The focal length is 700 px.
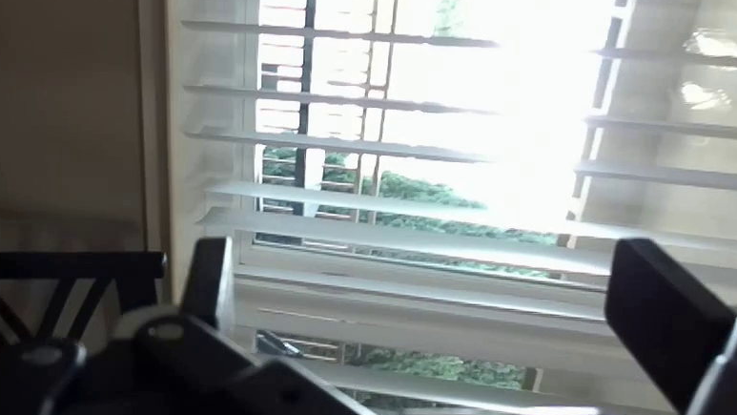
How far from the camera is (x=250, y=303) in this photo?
104.6cm

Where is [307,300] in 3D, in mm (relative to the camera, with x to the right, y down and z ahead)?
(-93, 139, 1045)

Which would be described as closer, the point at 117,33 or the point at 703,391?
the point at 703,391

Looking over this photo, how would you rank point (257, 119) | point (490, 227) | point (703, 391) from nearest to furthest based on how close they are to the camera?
point (703, 391), point (257, 119), point (490, 227)

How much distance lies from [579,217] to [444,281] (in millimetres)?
225

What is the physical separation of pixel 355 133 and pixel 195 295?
76.6cm

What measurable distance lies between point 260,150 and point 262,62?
11.9cm

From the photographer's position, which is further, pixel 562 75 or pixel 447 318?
pixel 447 318

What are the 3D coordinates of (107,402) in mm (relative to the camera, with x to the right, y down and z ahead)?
(-41, 31, 107)

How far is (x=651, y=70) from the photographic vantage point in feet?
2.690

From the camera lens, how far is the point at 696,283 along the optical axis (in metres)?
0.142

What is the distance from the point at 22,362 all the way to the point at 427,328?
957 mm

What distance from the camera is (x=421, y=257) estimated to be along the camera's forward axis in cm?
103.3

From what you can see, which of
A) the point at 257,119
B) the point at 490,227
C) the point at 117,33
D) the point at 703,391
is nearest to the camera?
the point at 703,391

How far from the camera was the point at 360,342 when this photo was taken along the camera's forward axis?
3.411ft

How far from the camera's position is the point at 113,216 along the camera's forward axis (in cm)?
89.4

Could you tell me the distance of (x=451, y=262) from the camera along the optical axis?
3.411 ft

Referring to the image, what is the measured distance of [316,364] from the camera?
3.458ft

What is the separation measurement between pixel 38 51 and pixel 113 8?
11.1 cm

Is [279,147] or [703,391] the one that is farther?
[279,147]

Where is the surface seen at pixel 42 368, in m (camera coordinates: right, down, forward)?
(-0.049, 0.024, 0.101)

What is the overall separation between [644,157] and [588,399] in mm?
393

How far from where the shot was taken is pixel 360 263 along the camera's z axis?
40.73 inches
